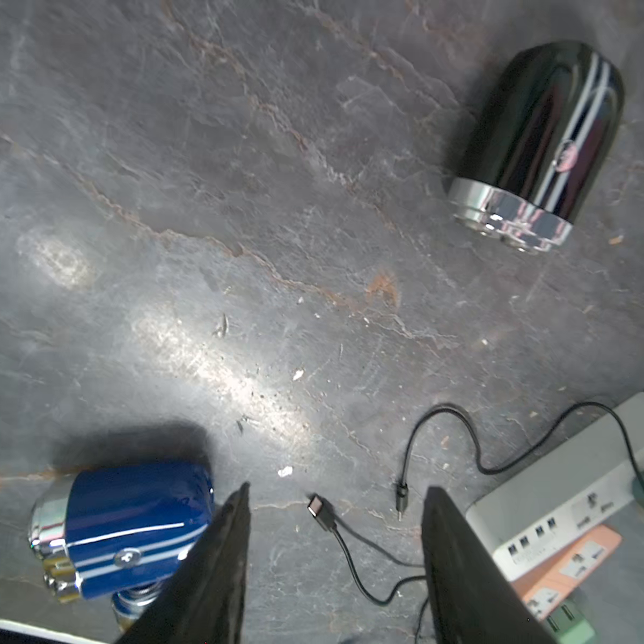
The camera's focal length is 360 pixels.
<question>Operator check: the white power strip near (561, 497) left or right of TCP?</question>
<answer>right</answer>
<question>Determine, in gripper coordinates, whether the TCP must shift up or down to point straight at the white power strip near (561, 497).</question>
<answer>down</answer>
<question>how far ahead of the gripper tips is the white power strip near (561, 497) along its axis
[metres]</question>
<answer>about 0.098 metres</answer>
